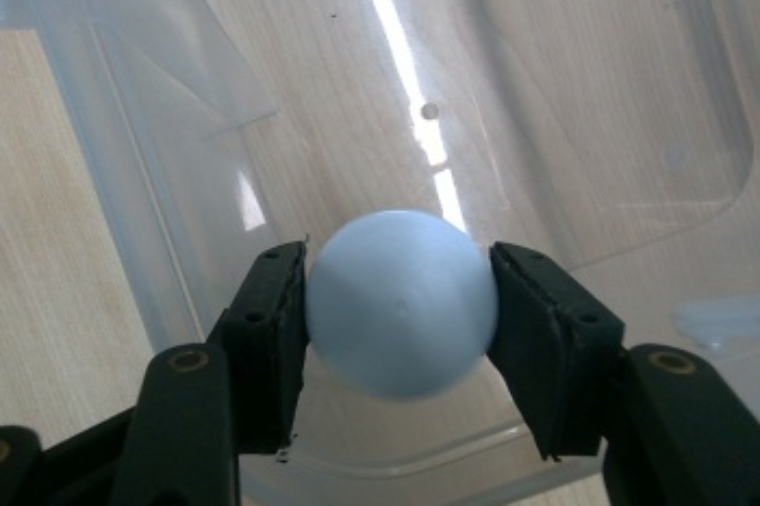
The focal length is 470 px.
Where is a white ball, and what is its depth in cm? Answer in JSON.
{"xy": [400, 285], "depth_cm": 8.8}
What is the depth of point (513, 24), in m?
0.17
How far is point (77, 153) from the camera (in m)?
0.17
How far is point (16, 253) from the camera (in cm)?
17.3
